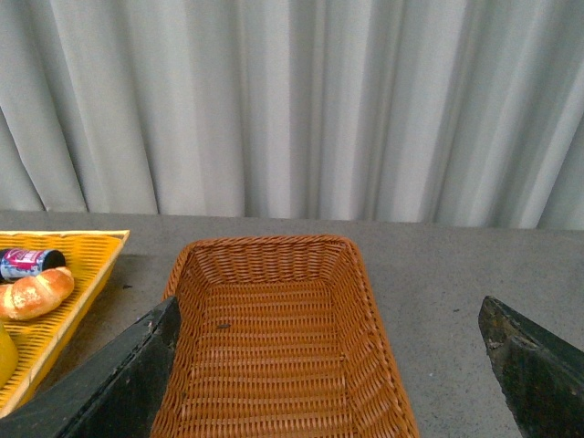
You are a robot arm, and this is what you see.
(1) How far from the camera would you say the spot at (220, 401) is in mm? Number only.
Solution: 365
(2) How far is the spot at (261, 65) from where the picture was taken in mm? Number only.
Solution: 587
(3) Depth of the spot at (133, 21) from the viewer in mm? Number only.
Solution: 554
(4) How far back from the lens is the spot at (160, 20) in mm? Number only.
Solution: 541
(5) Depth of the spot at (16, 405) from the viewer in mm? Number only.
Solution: 316
